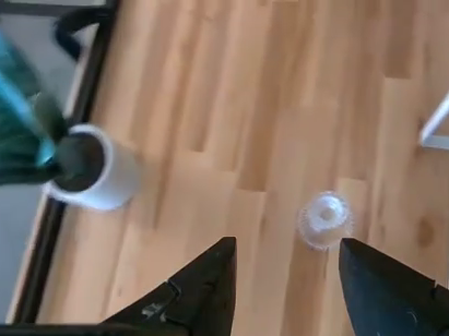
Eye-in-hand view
Would moving the gripper 0.1 meters in its pointing direction leave it still before the holder at (323, 218)?
Options: Yes | No
Answer: Yes
gripper axis vs the holder at (323, 218): inside 0.04 meters?
Options: No | Yes
Answer: No
